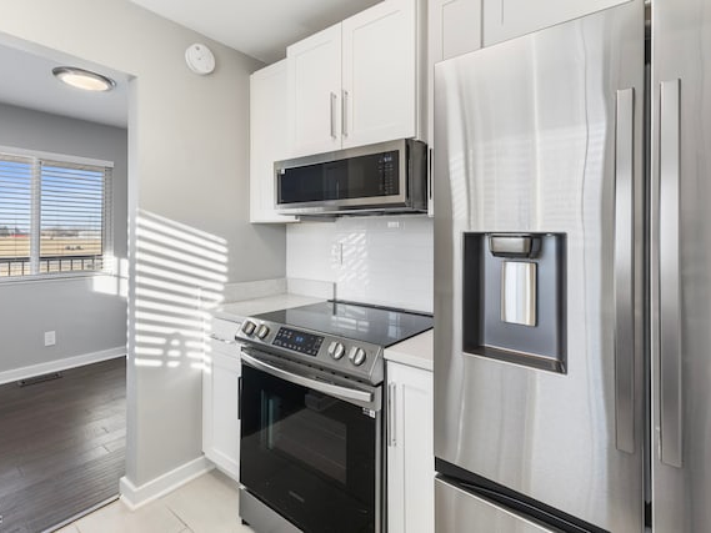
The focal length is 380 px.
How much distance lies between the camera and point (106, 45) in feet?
5.79

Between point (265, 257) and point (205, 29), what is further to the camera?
point (265, 257)

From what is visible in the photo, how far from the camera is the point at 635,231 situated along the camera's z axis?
0.79 m

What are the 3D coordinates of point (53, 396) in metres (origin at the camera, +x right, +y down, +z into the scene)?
(-2.54, 1.09, 3.13)

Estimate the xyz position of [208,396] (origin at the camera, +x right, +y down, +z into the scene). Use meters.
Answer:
(-0.84, 0.74, 2.14)

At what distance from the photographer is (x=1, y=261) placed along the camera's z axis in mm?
3424

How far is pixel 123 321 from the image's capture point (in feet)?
13.8

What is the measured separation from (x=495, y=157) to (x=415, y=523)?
123 centimetres

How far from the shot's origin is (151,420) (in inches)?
77.2

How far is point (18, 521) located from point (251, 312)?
4.73 feet

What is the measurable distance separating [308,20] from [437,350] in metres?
1.87

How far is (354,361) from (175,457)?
4.55 ft

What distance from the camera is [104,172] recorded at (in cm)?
412

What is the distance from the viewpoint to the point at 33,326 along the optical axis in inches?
140

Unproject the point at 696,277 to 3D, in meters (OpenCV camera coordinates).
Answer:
(0.64, 0.02, 0.74)

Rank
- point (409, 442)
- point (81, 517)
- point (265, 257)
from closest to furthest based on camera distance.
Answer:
point (409, 442)
point (81, 517)
point (265, 257)

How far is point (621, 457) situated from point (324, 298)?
1.83 meters

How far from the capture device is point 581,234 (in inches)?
33.5

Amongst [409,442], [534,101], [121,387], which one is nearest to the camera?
[534,101]

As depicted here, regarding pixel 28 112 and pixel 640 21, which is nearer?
pixel 640 21

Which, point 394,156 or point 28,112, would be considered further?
point 28,112

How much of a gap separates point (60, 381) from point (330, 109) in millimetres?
3571

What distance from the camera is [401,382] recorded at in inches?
53.2
